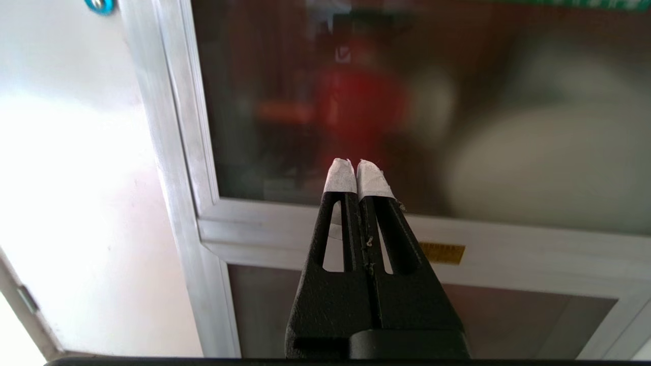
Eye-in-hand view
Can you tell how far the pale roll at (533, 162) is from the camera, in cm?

37.4 cm or so.

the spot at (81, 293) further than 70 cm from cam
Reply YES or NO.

YES

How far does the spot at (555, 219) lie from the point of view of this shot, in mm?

Its depth is about 405 mm.

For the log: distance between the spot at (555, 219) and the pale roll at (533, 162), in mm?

Around 88 mm.

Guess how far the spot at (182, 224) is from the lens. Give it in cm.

The camera is 45.3 cm from the spot at (182, 224).

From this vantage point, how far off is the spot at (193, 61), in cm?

Its depth is about 33.8 cm.

